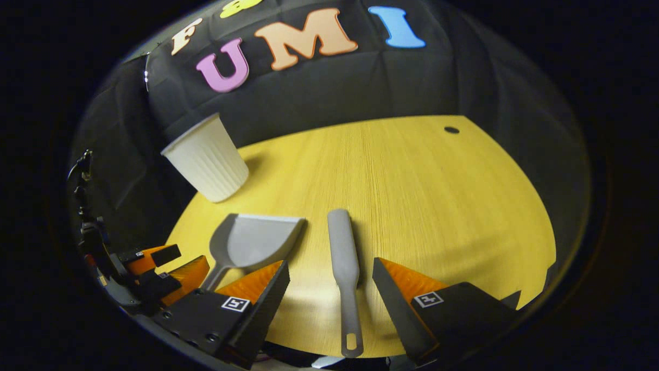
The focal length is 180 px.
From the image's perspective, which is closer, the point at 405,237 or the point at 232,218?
the point at 405,237

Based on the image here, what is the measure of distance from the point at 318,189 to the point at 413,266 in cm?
26.5

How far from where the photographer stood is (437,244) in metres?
0.23

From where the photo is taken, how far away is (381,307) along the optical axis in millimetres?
172

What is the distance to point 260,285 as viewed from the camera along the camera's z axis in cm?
9.5

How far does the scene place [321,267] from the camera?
245 millimetres

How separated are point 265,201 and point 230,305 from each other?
0.36 meters

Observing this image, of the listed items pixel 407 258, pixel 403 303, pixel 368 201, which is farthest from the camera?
pixel 368 201

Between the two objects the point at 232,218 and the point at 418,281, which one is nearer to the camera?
the point at 418,281

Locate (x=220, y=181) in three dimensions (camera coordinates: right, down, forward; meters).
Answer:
(-0.297, -0.016, 0.408)

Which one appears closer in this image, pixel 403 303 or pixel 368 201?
pixel 403 303

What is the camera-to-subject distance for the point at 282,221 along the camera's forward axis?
1.103 ft

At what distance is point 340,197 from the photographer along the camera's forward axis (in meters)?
0.36

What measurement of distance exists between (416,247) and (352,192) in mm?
181

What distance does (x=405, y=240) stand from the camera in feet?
0.83

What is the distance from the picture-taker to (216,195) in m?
0.42

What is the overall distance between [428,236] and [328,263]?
17.4cm

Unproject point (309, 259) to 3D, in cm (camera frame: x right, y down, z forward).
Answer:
(-3.3, 13.9, 26.1)

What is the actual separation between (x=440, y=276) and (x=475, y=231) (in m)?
0.12

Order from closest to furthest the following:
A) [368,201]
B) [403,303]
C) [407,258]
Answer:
[403,303] → [407,258] → [368,201]

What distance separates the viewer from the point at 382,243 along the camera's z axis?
0.26 meters

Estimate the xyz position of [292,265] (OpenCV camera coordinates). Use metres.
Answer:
(-0.061, 0.151, 0.257)

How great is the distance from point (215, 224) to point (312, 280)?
0.32m
